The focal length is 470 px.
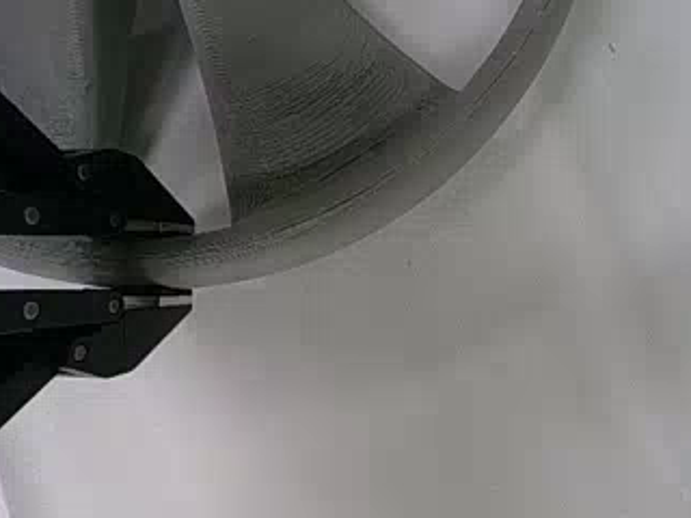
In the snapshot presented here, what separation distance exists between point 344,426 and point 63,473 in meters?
0.117

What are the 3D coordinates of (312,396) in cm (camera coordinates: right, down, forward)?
(-1.3, 5.4, 18.3)

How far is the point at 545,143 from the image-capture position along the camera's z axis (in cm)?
17.7

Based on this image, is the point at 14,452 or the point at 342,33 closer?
the point at 342,33

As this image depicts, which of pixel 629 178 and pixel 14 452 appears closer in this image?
pixel 629 178

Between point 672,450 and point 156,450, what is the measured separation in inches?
7.84

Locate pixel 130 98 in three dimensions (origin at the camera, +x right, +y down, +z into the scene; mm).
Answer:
(-85, -64, 192)

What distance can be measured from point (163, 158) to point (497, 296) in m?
0.141

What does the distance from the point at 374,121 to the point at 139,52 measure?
10.1 cm

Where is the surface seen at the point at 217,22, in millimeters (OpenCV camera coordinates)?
(-48, -89, 179)

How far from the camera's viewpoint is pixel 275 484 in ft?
0.600

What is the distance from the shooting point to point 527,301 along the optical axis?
0.174 meters

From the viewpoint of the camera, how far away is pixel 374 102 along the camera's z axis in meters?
0.169

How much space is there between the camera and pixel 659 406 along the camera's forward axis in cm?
16.5

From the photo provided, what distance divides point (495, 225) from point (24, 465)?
214 mm

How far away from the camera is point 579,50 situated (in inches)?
7.02

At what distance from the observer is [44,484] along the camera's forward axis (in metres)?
0.197

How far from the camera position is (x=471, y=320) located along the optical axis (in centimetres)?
17.6

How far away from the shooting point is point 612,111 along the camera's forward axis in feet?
0.574

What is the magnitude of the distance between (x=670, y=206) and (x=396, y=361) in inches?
4.79
